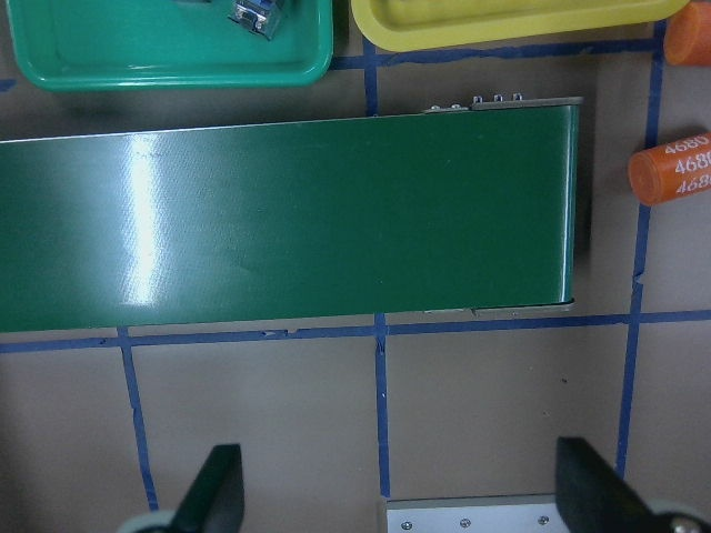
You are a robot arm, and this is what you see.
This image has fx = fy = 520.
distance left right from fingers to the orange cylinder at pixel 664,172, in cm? Should be 22.8cm right.
